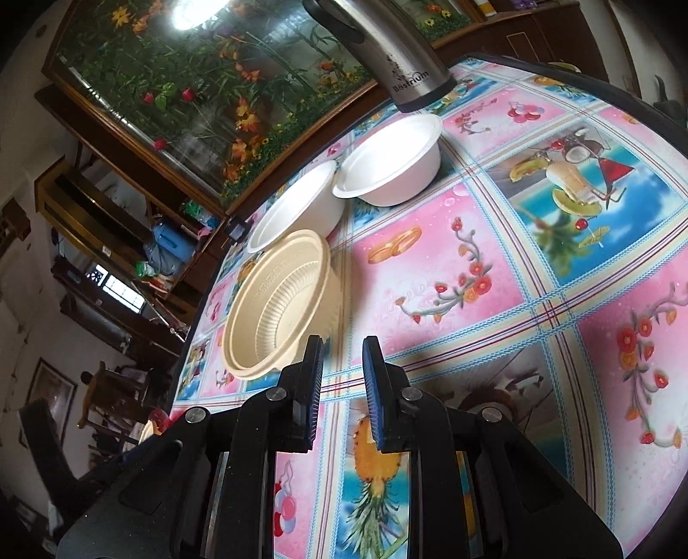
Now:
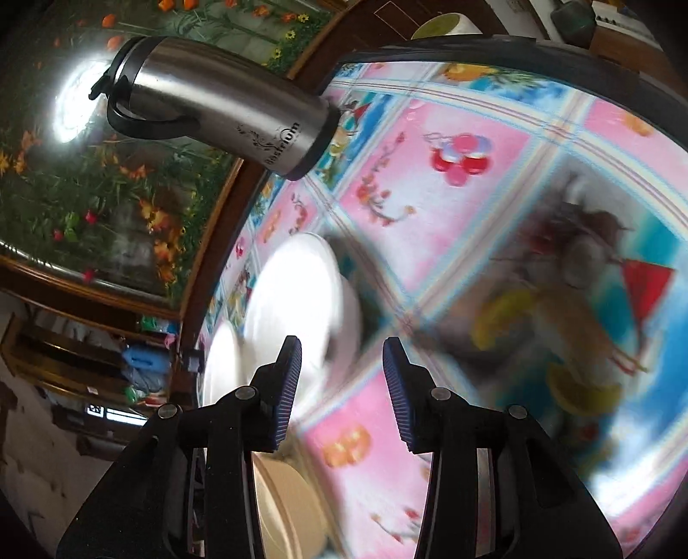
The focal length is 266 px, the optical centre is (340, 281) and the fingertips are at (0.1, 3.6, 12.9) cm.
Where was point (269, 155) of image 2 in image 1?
[399, 84]
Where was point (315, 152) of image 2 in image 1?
[430, 97]
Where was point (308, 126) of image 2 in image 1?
[431, 80]
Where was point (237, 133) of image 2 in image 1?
[385, 58]
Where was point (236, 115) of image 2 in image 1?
[389, 48]
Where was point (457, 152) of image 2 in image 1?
[524, 111]
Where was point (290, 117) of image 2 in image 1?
[423, 68]
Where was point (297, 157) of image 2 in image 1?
[415, 96]
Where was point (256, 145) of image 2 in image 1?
[393, 73]
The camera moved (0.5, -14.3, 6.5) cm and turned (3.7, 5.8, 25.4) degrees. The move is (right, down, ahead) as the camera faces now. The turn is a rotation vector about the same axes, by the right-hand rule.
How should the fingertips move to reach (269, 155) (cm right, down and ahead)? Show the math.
Same point in image 1: (399, 84)
Lens distortion: too large to triangulate
Depth: about 28.6 cm
Right of the camera: about -8.5 cm
Down from the camera: about -15.2 cm
From the fingertips = (right, down, depth) - fingertips = (-8.5, -15.2, 28.6) - (0.1, 3.6, 12.9) = (-8.6, -18.8, 15.7) cm
Between the fingers? no
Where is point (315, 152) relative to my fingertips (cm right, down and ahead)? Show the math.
Same point in image 1: (430, 97)
Lens distortion: too large to triangulate
Depth: about 29.0 cm
Right of the camera: about -3.0 cm
Down from the camera: about -15.5 cm
From the fingertips = (right, down, depth) - fingertips = (-3.0, -15.5, 29.0) - (0.1, 3.6, 12.9) = (-3.1, -19.1, 16.1) cm
Between the fingers? no
